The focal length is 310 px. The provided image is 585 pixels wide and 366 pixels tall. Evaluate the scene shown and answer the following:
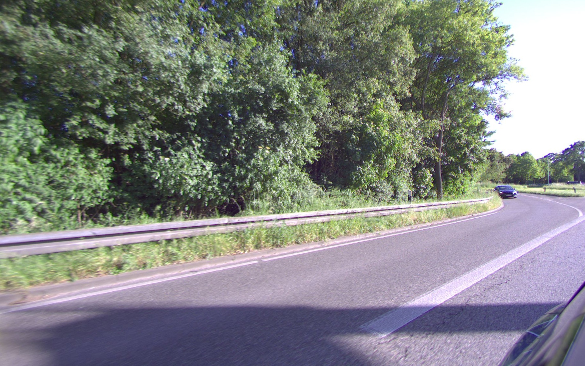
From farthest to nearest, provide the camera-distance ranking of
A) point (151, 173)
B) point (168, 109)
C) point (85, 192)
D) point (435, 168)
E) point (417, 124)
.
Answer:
point (435, 168)
point (417, 124)
point (168, 109)
point (151, 173)
point (85, 192)

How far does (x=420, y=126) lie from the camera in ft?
52.8

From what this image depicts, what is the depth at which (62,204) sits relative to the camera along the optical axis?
7017mm

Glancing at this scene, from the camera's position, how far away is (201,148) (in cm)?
909

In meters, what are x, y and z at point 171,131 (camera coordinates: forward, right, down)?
(9.19, -3.64, -1.50)

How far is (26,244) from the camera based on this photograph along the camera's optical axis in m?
4.26

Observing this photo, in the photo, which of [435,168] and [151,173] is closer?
[151,173]

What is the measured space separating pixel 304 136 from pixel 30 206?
8056mm

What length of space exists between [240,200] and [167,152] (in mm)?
3171

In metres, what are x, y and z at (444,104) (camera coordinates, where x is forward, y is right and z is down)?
(19.11, 9.40, -4.67)

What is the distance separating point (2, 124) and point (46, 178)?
132 cm

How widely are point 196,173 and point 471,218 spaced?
456 inches

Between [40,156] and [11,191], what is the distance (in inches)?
39.2

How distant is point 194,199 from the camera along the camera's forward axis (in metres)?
9.57

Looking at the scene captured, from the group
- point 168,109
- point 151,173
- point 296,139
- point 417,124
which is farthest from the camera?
point 417,124

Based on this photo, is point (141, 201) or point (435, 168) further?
point (435, 168)

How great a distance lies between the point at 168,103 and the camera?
7964 millimetres

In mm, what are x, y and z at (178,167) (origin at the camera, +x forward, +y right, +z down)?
(8337, -3106, -417)

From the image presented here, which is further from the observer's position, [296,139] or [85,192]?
[296,139]

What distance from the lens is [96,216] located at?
335 inches

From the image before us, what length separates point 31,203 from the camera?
22.0ft

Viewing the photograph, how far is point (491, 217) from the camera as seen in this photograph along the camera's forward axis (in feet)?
46.0

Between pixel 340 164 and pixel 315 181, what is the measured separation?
1.33 metres
